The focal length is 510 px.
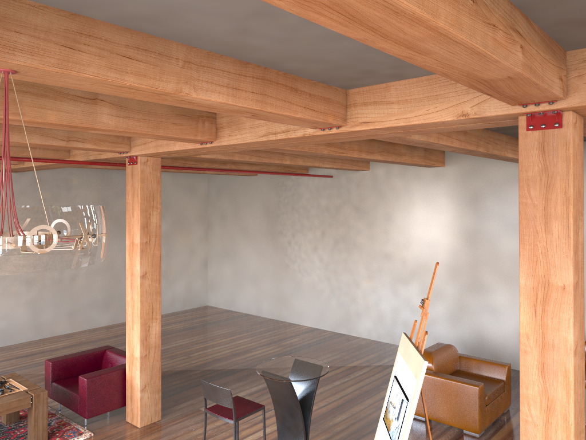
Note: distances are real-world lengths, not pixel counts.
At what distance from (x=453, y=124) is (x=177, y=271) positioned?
9.47 metres

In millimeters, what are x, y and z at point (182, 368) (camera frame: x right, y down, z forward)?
(-1695, 2636, 7800)

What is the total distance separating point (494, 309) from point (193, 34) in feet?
23.0

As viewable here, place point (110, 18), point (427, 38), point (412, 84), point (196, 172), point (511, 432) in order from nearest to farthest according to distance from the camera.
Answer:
point (427, 38), point (110, 18), point (412, 84), point (511, 432), point (196, 172)

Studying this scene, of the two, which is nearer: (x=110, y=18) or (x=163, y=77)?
(x=110, y=18)

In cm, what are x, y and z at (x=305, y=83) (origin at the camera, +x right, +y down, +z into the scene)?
(9, -75, 339)

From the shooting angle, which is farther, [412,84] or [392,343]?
[392,343]

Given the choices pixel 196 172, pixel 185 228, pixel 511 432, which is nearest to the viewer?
pixel 511 432

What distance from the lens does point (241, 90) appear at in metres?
2.95

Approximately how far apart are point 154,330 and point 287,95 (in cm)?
378

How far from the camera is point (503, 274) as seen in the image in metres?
7.81

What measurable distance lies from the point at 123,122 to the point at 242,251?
25.8 ft

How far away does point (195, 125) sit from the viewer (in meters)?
4.52

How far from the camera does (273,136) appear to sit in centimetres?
424

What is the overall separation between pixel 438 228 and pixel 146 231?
16.2ft

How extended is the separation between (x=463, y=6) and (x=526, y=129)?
1565 mm

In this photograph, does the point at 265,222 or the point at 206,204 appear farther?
the point at 206,204

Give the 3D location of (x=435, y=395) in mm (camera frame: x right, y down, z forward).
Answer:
(1623, 2263, 5787)

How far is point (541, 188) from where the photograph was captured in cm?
297

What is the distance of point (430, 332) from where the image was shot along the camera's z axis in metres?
8.60

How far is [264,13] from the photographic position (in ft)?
7.25

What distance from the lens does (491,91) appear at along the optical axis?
8.44 feet

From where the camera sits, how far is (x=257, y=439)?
5473 mm
